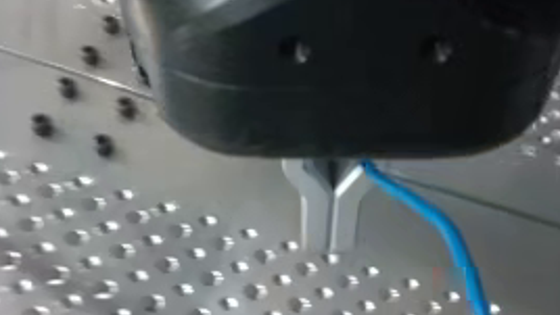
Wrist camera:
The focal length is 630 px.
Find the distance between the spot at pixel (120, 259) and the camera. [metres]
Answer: I'd estimate 0.272 metres.
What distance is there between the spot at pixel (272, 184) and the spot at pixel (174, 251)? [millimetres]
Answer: Close to 66 millimetres.
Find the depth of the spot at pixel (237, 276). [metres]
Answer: It's roughly 0.280 metres from the lens.
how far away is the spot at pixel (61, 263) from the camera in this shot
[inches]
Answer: Close to 10.4 inches.
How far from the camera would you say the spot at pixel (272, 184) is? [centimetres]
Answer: The depth is 32.3 centimetres.
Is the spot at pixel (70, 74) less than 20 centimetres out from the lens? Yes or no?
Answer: no
